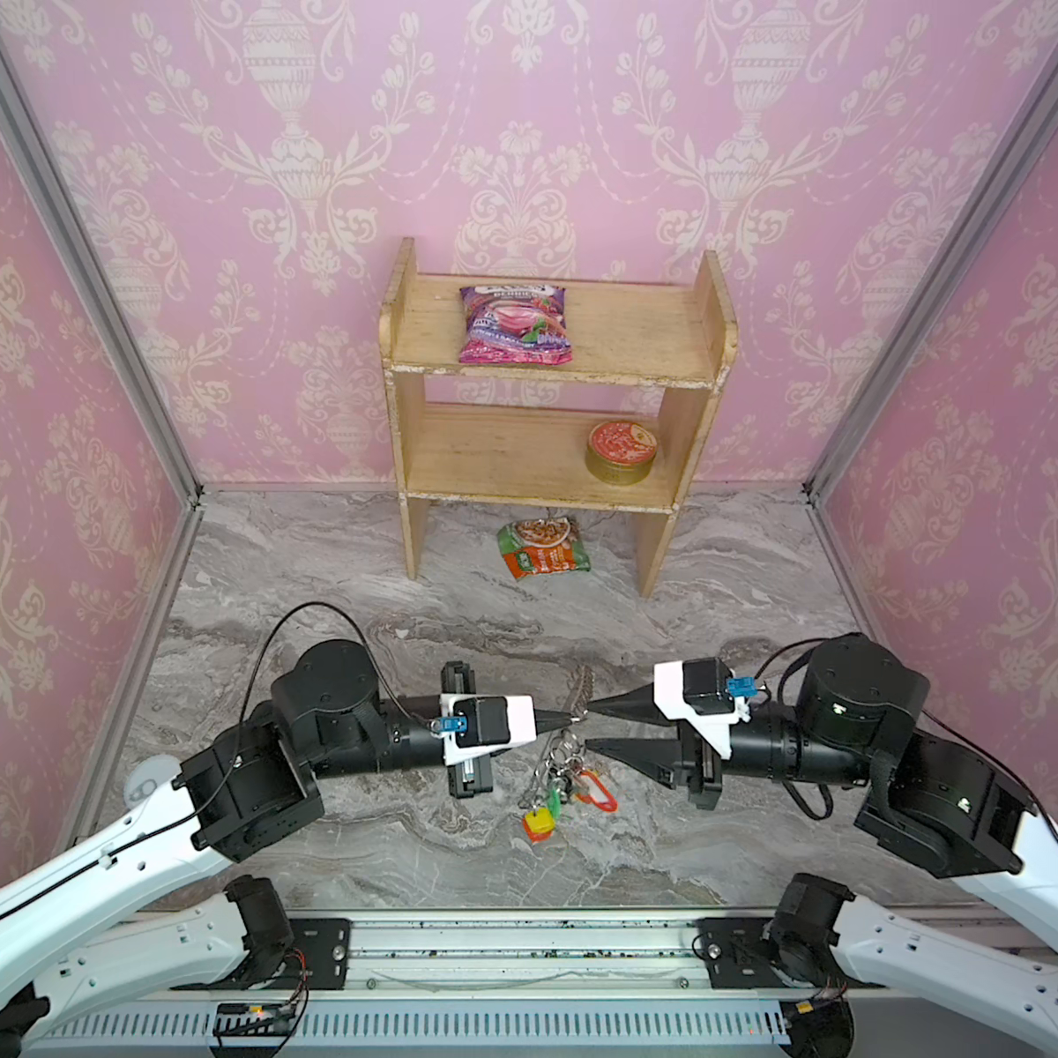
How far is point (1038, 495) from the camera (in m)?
0.794
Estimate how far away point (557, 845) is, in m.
0.829
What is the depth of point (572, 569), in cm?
109.9
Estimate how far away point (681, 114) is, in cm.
79.5
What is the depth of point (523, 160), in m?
0.839
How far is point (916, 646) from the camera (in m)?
1.002
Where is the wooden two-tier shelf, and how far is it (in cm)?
(676, 335), 80.6 cm
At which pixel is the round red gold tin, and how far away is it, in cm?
(618, 453), 93.0 cm
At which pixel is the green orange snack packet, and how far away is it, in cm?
(532, 547), 112.2 cm
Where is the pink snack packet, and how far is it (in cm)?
(503, 324), 76.9 cm
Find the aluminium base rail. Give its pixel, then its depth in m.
(800, 983), 0.713 m
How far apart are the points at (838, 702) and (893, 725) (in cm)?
3.6
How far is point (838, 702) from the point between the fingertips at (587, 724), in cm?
19.1
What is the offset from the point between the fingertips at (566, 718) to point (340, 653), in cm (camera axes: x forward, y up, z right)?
-8.7, 6.7, -16.9
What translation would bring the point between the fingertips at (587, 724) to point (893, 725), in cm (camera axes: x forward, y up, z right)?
-12.3, 3.2, 17.5
